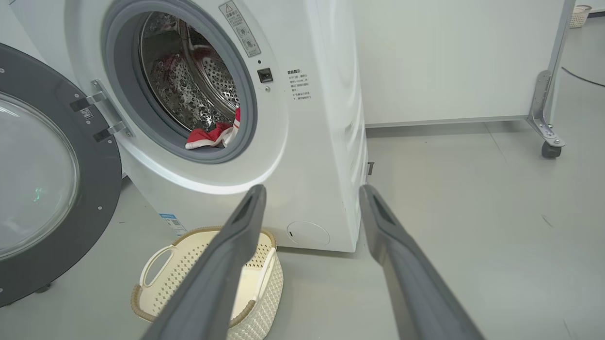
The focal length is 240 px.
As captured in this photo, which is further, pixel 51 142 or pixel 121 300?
pixel 121 300

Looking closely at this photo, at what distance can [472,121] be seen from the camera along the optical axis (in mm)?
922

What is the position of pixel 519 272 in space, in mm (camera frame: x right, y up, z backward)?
(470, -221, -488)

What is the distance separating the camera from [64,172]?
448 mm

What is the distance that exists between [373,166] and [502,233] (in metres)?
0.464

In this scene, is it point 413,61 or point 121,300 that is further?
point 413,61

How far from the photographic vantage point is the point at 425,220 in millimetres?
670

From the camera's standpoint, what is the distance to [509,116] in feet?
2.868

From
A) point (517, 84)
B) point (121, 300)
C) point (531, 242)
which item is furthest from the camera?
point (517, 84)

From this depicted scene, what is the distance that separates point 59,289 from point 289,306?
0.799 m

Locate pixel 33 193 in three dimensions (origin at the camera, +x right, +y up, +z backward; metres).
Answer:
(-0.484, -0.042, -0.410)

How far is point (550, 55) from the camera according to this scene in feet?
2.410

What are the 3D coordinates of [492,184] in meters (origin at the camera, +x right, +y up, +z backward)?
(0.583, -0.043, -0.727)

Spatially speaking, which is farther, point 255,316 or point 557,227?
point 557,227

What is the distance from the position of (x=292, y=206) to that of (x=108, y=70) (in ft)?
1.520

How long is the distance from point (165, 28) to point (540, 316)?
0.994 metres

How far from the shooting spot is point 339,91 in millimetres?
469

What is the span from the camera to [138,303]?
45.0 cm

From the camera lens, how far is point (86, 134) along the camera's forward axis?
48.3cm

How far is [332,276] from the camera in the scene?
0.583 metres

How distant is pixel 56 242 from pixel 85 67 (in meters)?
0.354

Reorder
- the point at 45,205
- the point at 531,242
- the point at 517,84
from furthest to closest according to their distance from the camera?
the point at 517,84, the point at 531,242, the point at 45,205

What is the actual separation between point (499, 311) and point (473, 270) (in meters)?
0.097
